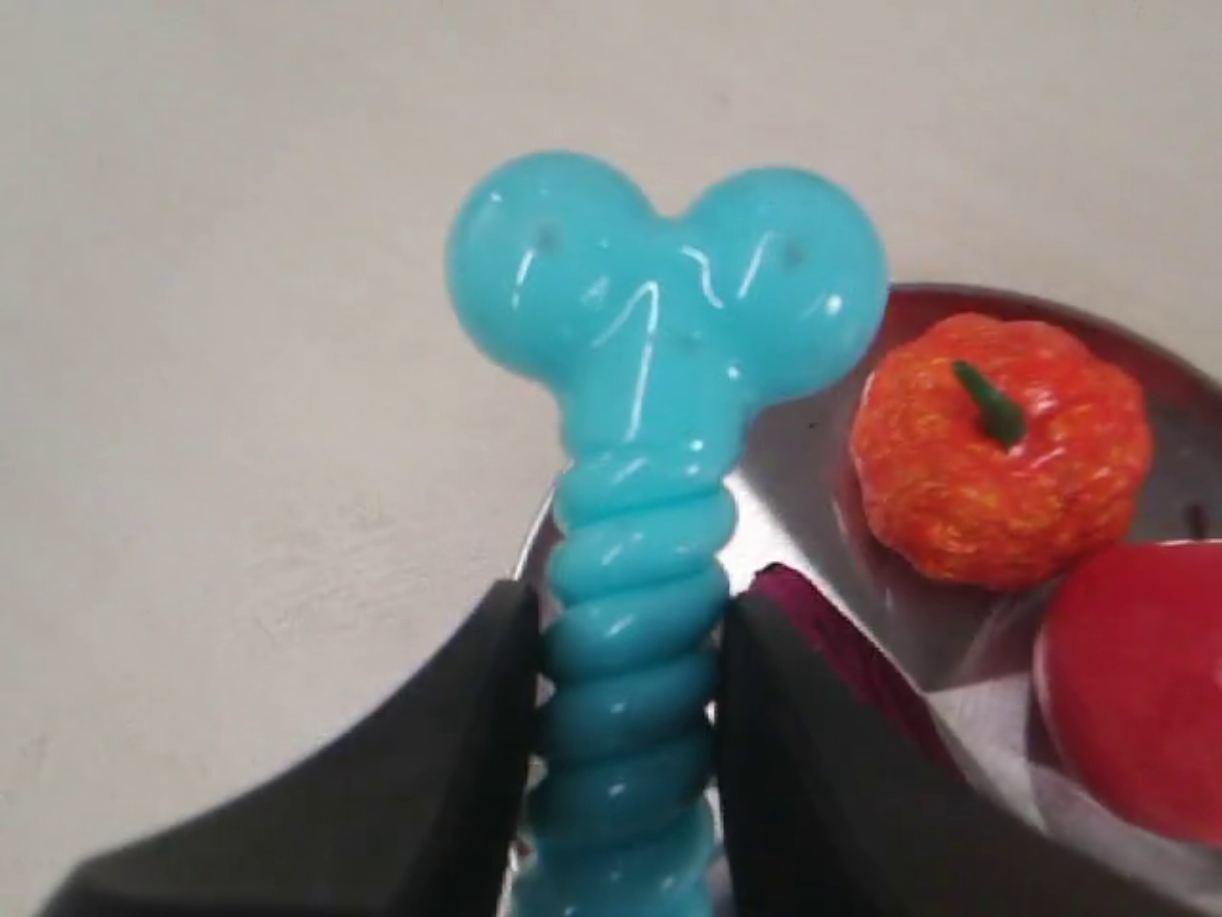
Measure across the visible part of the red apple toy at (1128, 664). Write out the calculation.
True size ≈ 6.7 cm
Opposite edges: (1128, 545), (1128, 818)
Size in pixels = 818 − 545 = 273 px
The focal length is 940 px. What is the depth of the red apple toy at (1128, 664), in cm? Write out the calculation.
Distance = focal length × true size / size in pixels = 940 × 6.7 / 273 = 23.1 cm
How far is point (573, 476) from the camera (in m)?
0.121
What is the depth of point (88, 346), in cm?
35.8
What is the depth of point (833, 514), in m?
0.304
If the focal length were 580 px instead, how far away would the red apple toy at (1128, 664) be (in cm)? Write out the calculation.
Distance = focal length × true size / size in pixels = 580 × 6.7 / 273 = 14.2 cm
